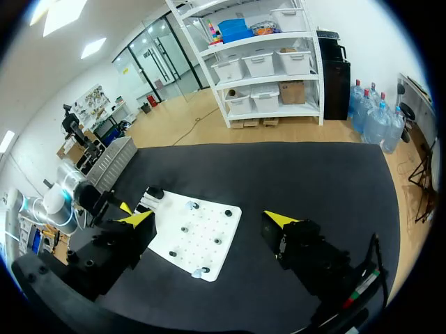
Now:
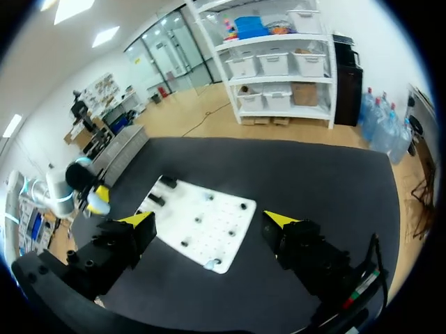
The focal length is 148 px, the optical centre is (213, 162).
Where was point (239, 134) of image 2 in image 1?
[228, 139]
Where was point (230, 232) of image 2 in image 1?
[216, 240]
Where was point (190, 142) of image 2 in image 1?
[176, 151]
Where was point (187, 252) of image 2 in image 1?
[176, 262]
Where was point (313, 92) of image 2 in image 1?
[300, 90]
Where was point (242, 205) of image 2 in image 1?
[227, 212]
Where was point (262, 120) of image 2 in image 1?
[251, 122]
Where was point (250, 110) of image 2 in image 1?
[239, 114]
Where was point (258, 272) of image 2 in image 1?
[247, 279]
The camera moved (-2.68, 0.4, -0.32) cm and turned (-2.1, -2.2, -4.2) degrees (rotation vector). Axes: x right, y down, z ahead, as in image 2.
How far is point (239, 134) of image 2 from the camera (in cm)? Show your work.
In image 1: (228, 139)
Lens distortion: small
Without the rotation = (228, 139) rotated by (2.1, 2.2, 4.2) degrees = (236, 135)
Shift in x = 236 - 239 = -3 px, too small to triangulate
Depth by eye ≈ 168.6 cm
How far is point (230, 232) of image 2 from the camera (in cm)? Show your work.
In image 1: (216, 240)
Lens distortion: too large to triangulate
Depth by eye ≈ 25.6 cm
